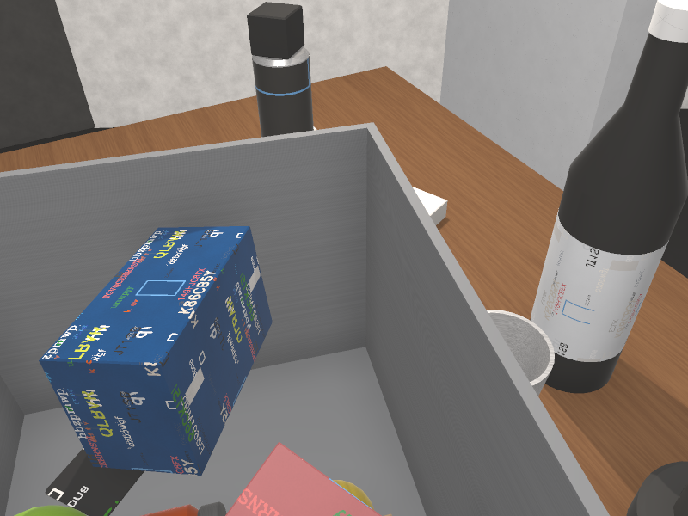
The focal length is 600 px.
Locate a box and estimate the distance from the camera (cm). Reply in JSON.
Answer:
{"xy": [163, 351], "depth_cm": 27.9}

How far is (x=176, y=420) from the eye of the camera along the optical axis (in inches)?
11.43

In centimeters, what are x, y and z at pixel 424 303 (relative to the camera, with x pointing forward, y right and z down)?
(33.6, 4.5, 2.5)

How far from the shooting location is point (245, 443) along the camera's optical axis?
1.523 feet

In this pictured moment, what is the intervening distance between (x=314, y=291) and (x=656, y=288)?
35.1 cm

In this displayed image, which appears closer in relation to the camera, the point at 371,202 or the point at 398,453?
the point at 371,202

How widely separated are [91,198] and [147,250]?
0.180 ft

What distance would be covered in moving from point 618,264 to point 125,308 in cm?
31.6

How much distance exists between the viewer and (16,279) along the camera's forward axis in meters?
0.405

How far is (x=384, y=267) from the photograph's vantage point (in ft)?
1.359

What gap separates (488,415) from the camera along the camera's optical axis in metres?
0.268

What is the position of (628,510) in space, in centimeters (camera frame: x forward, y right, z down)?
(41.5, 19.7, 17.5)

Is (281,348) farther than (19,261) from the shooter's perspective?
Yes

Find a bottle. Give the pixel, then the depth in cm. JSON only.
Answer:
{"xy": [617, 215], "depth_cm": 38.5}

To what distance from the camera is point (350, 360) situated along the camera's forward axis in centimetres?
52.5

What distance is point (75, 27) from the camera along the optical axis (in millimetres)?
2445

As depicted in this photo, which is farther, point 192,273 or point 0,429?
point 0,429

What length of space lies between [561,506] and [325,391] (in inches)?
11.90

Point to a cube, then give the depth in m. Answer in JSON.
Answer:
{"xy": [276, 30], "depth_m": 0.520}

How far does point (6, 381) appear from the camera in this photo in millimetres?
461
